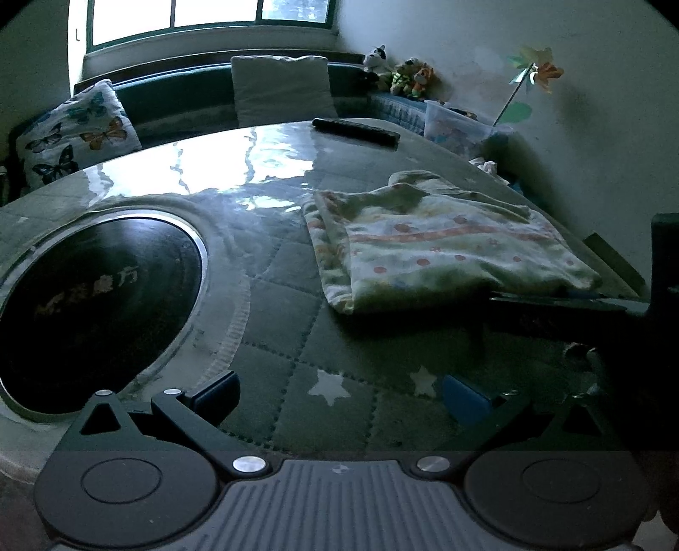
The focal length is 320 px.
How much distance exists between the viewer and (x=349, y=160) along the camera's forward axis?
0.43 metres

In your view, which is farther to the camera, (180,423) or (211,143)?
(211,143)

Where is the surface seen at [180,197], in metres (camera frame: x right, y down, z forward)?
(-0.186, -0.114, 0.313)

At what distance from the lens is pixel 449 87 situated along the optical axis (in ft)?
4.78

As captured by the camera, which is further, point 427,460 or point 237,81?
point 237,81

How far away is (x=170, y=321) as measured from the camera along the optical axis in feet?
0.66

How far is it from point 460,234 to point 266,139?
1.203 ft

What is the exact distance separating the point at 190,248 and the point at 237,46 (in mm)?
2458

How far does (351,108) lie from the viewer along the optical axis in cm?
179.5

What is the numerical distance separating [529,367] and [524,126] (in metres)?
1.49

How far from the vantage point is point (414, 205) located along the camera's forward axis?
321 mm

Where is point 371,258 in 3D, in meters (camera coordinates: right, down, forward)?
(0.021, -0.030, 0.239)

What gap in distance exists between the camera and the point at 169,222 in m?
0.28

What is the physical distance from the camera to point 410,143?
0.54m

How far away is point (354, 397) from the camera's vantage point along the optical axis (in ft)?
0.59

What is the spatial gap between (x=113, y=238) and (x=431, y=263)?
0.30 metres

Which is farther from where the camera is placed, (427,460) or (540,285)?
(540,285)

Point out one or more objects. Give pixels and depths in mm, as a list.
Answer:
- quilted table (270, 296): 227 mm
- dark round inset (92, 304): 196 mm
